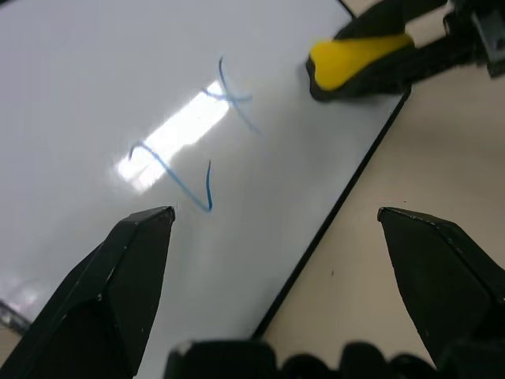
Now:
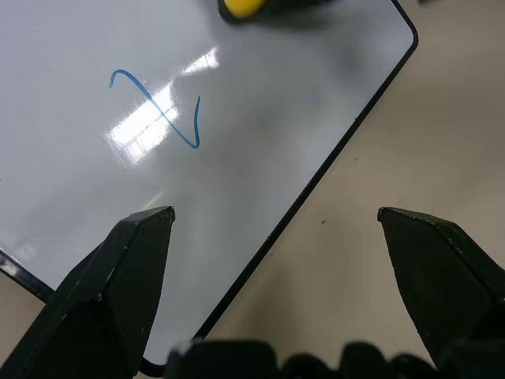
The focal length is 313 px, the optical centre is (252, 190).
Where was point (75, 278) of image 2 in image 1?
on the gripper
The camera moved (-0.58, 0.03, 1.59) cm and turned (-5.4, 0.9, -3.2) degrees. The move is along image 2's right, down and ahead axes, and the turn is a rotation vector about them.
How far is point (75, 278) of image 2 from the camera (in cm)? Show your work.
In image 1: it moves with the camera, so can't triangulate
Depth by eye: about 6.2 cm
